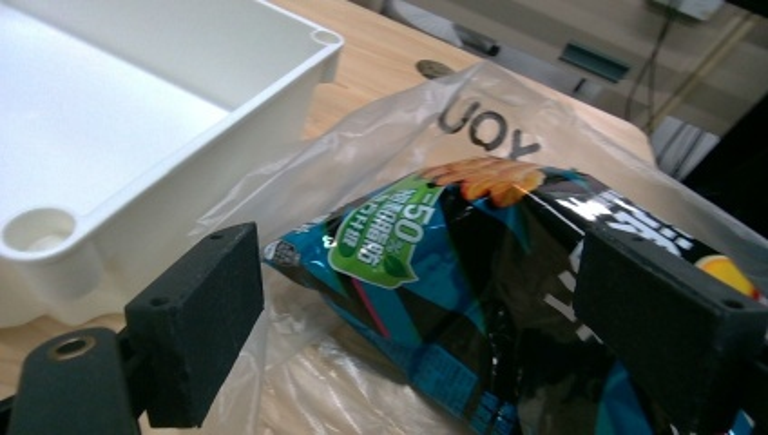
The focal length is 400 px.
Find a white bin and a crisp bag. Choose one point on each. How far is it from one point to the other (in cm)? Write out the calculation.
White bin: pixel (156, 89), depth ≈ 27.4 cm
Crisp bag: pixel (439, 261), depth ≈ 14.9 cm
Gap in the image plane ≈ 20.9 cm
Depth gap = 27.4 - 14.9 = 12.5 cm
Distance = sqrt(gap in the image plane^2 + depth gap^2) = sqrt(20.9^2 + 12.5^2) = 24.4 cm
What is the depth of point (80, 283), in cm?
11.7
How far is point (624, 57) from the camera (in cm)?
128.4
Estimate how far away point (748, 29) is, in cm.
114.7
